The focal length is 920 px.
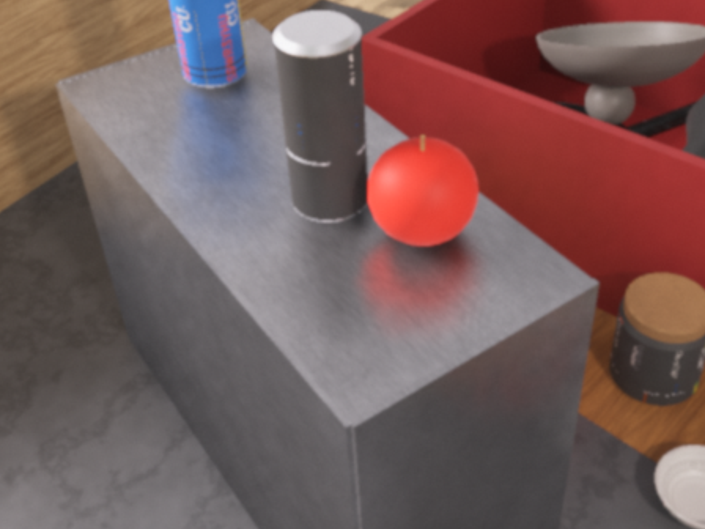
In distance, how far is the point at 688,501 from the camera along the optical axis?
2.609 feet

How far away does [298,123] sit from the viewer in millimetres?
571

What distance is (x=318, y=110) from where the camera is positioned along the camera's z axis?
560 millimetres

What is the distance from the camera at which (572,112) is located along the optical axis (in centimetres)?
86.4

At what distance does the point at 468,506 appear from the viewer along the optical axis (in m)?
0.63

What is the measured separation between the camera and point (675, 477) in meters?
0.81

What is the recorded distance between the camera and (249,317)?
0.57 metres

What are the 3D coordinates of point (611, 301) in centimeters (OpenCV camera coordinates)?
(27.2, 3.8, 95.7)

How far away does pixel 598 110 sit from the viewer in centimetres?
103.1

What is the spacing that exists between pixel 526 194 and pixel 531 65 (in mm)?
427

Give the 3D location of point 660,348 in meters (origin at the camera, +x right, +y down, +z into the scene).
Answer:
(0.277, 0.076, 0.821)

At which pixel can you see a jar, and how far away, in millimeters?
[661,339], 817 millimeters
